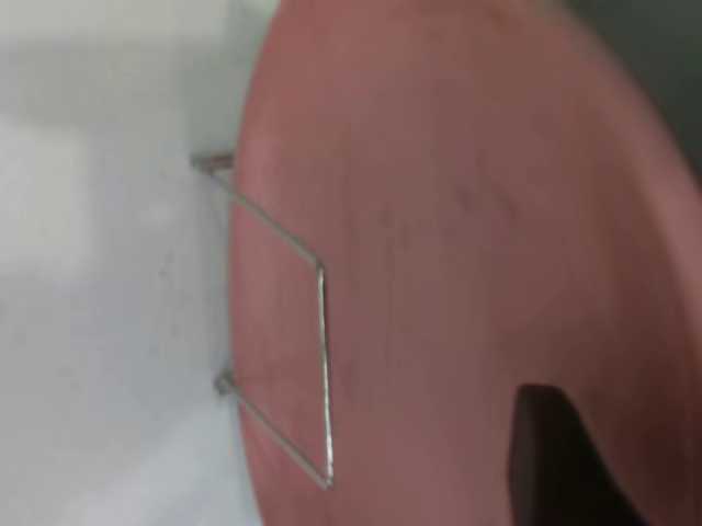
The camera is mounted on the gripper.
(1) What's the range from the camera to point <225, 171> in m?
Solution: 0.246 m
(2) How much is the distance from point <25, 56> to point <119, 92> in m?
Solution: 0.029 m
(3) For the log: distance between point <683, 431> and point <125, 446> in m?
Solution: 0.200 m
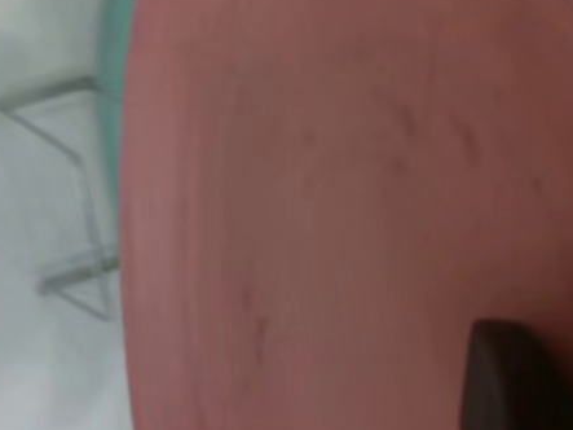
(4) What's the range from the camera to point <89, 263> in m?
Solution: 0.365 m
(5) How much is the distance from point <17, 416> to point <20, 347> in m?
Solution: 0.032 m
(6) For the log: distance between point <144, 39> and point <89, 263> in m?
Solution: 0.150 m
